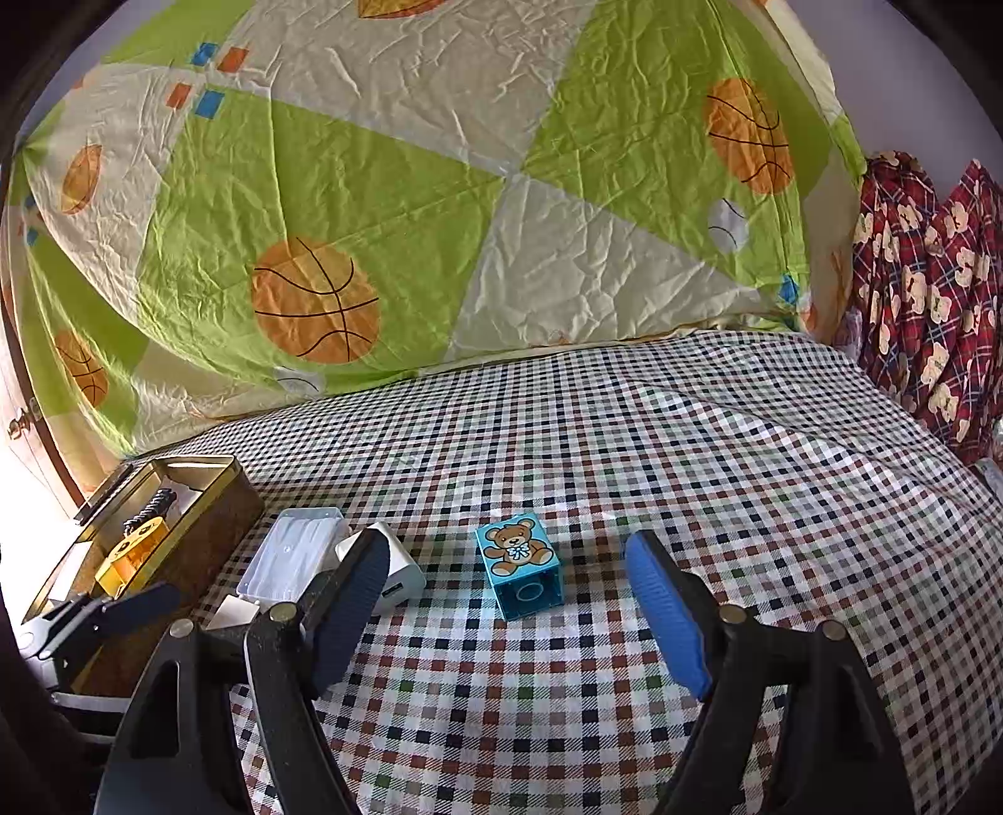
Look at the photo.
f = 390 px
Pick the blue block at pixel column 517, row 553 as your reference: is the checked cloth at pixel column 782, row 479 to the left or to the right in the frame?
Right.
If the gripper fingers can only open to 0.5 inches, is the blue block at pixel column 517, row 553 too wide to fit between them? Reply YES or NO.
YES.
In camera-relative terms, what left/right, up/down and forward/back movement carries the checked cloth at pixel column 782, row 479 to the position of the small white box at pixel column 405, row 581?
Left by 9.3 inches, down by 1.8 inches, back by 0.8 inches.
